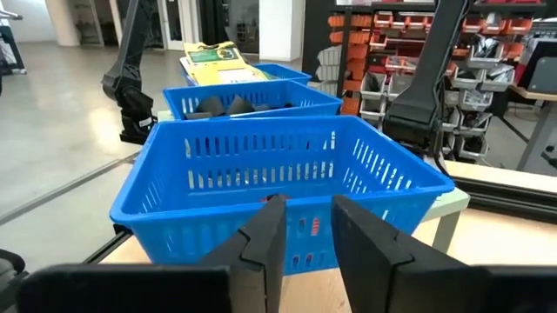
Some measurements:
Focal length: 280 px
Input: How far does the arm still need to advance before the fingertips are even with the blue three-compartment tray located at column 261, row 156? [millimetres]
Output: 113 millimetres.
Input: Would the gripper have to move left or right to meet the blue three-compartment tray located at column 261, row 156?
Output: Left.
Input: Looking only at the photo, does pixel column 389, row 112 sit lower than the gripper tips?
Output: No.
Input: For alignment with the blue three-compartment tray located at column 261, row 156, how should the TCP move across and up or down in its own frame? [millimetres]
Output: 25 millimetres left, then 20 millimetres down.
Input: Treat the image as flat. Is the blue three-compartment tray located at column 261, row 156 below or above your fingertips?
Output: Above.
